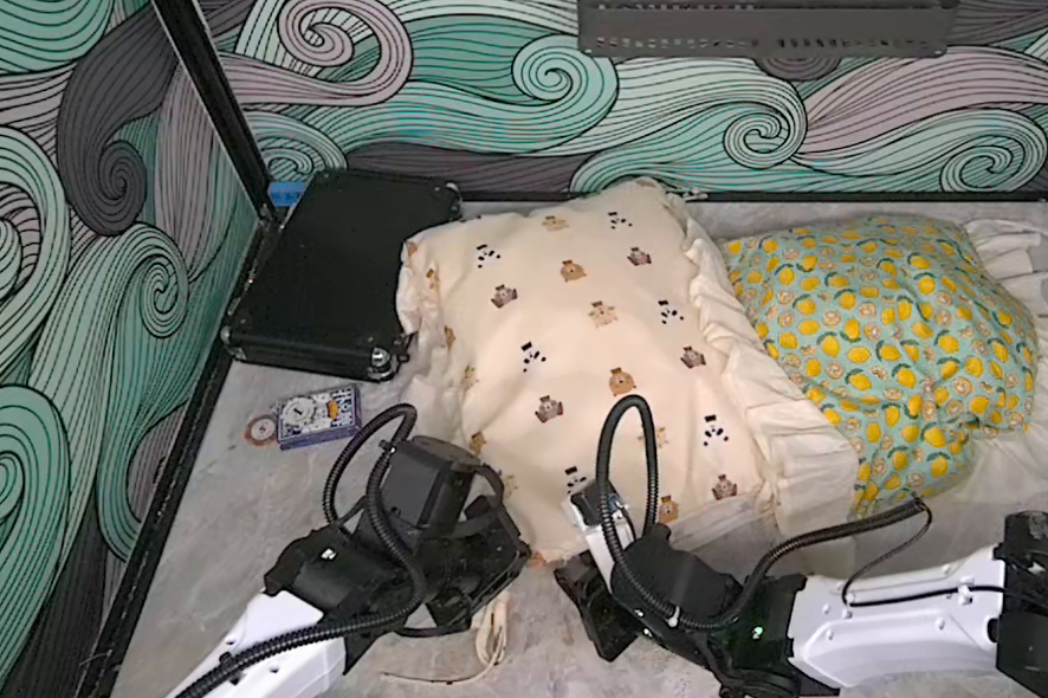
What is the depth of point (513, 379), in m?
0.921
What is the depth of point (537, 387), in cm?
91.0
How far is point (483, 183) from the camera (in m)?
1.254
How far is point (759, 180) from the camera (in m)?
1.245
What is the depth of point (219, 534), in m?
0.919
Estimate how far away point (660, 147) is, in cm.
120.8
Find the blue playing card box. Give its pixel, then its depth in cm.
(321, 414), 98.9 cm
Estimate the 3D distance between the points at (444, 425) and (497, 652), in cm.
26.2
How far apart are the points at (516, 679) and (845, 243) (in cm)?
60.1
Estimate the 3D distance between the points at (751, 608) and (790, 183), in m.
0.739
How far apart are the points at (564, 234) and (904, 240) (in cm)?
40.9
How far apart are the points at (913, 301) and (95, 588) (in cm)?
92.4
